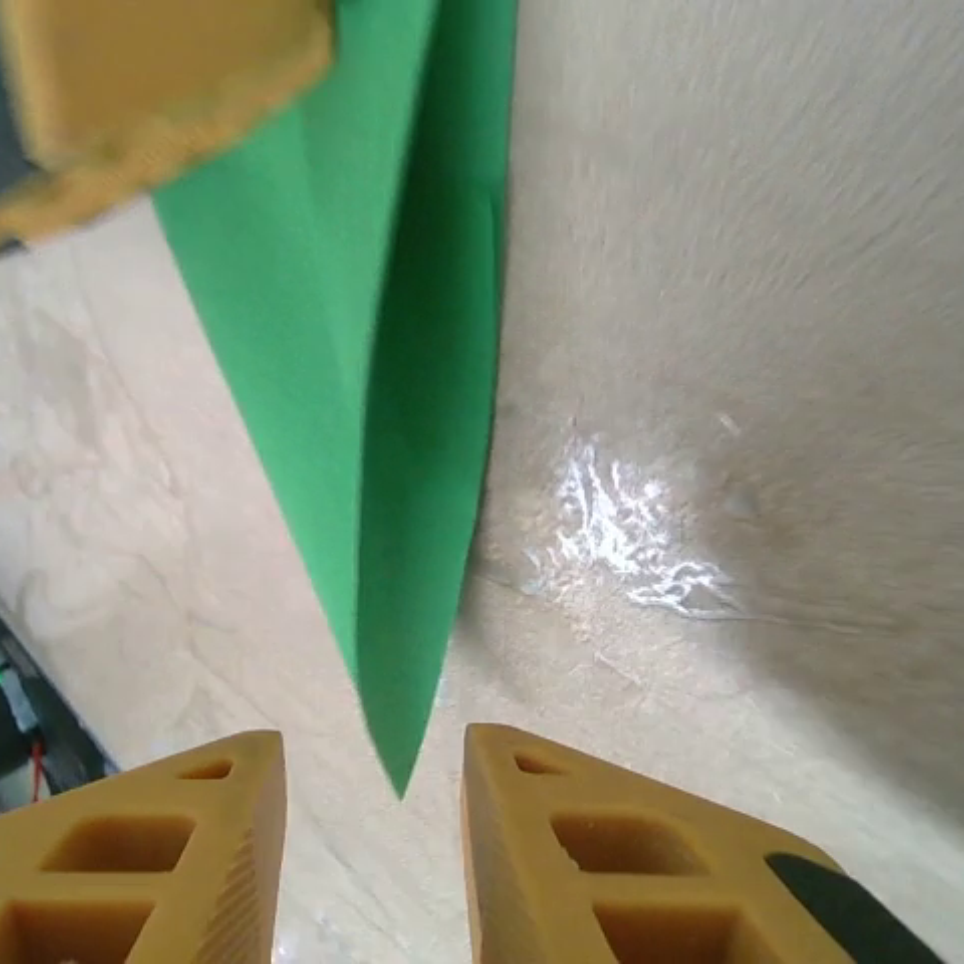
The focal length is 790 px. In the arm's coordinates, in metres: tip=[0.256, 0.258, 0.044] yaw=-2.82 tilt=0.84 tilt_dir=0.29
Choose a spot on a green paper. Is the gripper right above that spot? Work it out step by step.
Green paper: at (338, 246)
Going straight down, the gripper lands at: (572, 633)
Error right in the image ≈ -0.044 m
Error up in the image ≈ 0.052 m
Image right, in the arm's axes = (cos(yaw), sin(yaw)) = (cos(-2.82), sin(-2.82)) = (-0.949, -0.316)
Image up, in the arm's axes = (-sin(yaw), cos(yaw)) = (0.316, -0.949)
Move = error right · image right + error up · image up = -0.044 · (-0.949, -0.316) + 0.052 · (0.316, -0.949) = (0.058, -0.035) m
Target = tip + move = (0.256, 0.258) + (0.058, -0.035) = (0.314, 0.223) m
Length of the move = √(0.058² + (-0.035)²) = 0.068 m
Lined up (within 0.02 m)? 0.068 ≥ 0.02, so no
